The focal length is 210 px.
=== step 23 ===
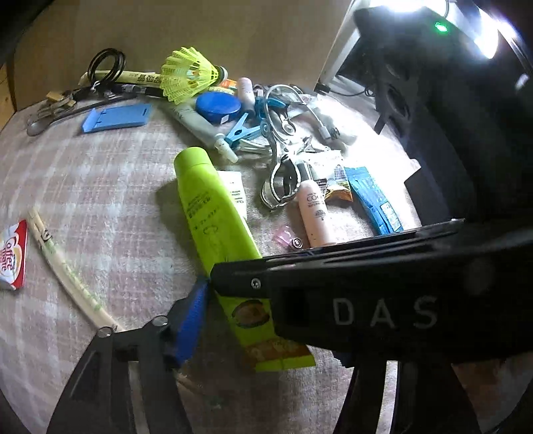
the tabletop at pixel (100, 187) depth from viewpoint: 0.109 meters
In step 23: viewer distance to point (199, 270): 0.114 meters
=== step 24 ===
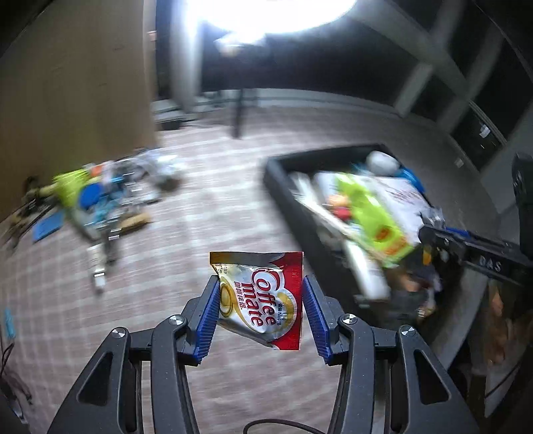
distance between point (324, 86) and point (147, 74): 0.518 meters
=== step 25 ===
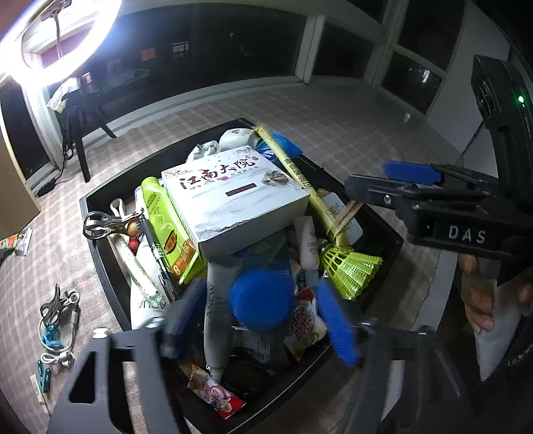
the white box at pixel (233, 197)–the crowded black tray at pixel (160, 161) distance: 0.177 meters
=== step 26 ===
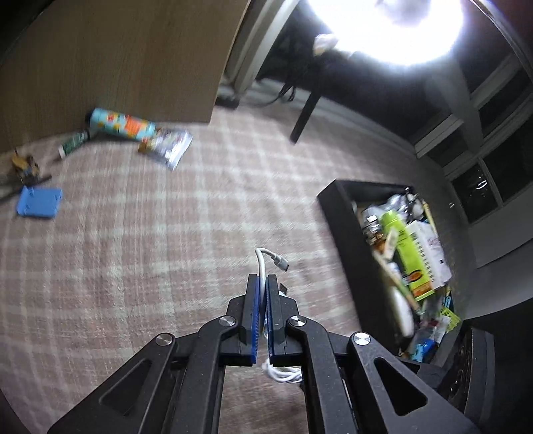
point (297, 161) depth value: 0.305 meters
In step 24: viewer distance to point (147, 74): 0.207 meters
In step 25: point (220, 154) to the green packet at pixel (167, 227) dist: 0.106 meters
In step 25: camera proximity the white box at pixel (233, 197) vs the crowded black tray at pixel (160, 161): the white box
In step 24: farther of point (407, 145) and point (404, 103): point (404, 103)
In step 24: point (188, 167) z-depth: 0.295 meters
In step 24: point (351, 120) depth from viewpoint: 0.480 meters
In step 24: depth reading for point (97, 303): 0.169 meters
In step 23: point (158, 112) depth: 0.154 meters
